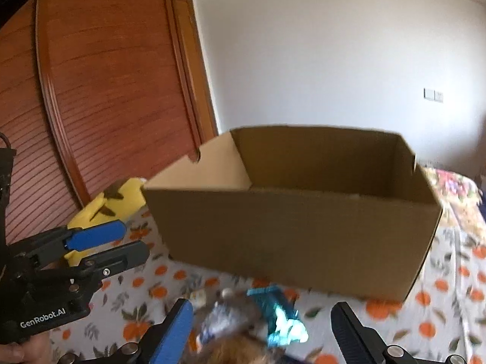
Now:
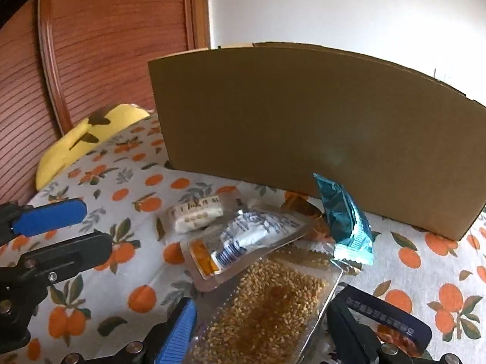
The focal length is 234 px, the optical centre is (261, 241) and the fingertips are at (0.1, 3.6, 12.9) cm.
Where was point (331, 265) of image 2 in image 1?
[263, 349]
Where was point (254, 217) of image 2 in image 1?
[223, 310]
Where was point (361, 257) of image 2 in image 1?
[285, 343]
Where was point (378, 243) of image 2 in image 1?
[317, 318]
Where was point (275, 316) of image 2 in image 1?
out of view
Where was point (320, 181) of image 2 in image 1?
[254, 294]
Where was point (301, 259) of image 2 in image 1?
[245, 344]
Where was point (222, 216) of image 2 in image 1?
[205, 307]
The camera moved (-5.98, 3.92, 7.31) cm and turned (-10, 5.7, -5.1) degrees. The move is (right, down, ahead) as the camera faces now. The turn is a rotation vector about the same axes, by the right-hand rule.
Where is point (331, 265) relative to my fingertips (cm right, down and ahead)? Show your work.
Match in image 1: (263, 349)
Lens distortion: small
With the camera's turn undone = (263, 349) rotated by (10, -5.7, 5.1) degrees = (233, 302)
Parallax in x = 233 - 331 = -98 px
Pixels from centre = 233 - 261 = -28 px
Depth = (focal length × move right - pixels from centre × move ahead) / parallax = (234 × (-5.98) - (-28) × 7.31) / (-98) = (-1399.32 - (-204.68)) / (-98) = -1194.64 / (-98) = 12.2 cm
Right of the camera ≈ 3.8 cm
Down from the camera ≈ 1.3 cm
From the fingertips = (right, down, depth) - fingertips = (3.8, 1.3, 12.2) - (0.1, 3.6, 12.9) = (3.7, -2.3, -0.7) cm
Would the fingertips close on that exact spot? no
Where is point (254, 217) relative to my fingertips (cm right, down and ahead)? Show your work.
Match in image 1: (223, 310)
Lens distortion: small
With the camera's turn undone = (223, 310) rotated by (10, -5.7, 5.1) degrees = (196, 264)
Parallax in x = 196 - 254 = -58 px
Pixels from centre = 196 - 261 = -65 px
Depth = (focal length × move right - pixels from centre × move ahead) / parallax = (234 × (-5.98) - (-65) × 7.31) / (-58) = (-1399.32 - (-475.15)) / (-58) = -924.17 / (-58) = 15.9 cm
Right of the camera = (x - centre x) × depth / focal length = (254 - 261) × 15.9 / 234 = -0.5 cm
Down from the camera = (y - centre y) × depth / focal length = (217 - 241) × 15.9 / 234 = -1.6 cm
From the fingertips = (right, down, depth) - fingertips = (-0.5, -1.6, 15.9) - (0.1, 3.6, 12.9) = (-0.6, -5.2, 3.0) cm
Would the fingertips close on that exact spot? no
